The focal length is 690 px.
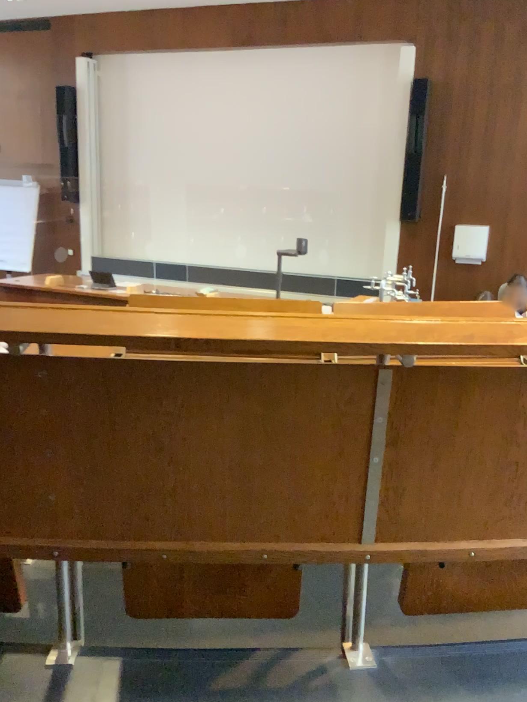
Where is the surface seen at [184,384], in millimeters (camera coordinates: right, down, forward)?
(-153, 66, 1338)

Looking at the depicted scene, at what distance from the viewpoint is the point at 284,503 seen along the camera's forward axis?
4.68 feet

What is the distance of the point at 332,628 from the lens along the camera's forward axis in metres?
1.95

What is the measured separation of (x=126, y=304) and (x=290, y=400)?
0.37 metres

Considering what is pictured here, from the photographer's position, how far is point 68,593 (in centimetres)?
166

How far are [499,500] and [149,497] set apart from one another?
2.45ft

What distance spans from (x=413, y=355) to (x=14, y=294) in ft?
2.40

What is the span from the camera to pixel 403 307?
1.30m

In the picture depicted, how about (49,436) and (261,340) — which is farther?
(49,436)

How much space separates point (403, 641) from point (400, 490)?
50cm

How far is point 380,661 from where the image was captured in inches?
59.3

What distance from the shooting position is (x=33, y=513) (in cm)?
144

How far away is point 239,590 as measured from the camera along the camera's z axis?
1.61 metres

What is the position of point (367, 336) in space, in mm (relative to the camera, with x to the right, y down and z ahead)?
(183, -25, 1198)

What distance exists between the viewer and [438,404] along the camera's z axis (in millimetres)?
1372

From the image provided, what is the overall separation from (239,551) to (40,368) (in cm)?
55

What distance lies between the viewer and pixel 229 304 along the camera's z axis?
1.27 m

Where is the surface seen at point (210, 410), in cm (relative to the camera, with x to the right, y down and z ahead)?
(-10, 12, 136)

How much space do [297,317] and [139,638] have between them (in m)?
1.02
